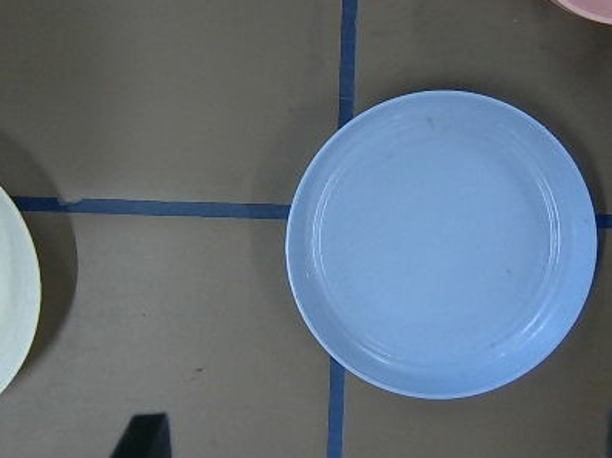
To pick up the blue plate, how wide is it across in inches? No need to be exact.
Around 8 inches
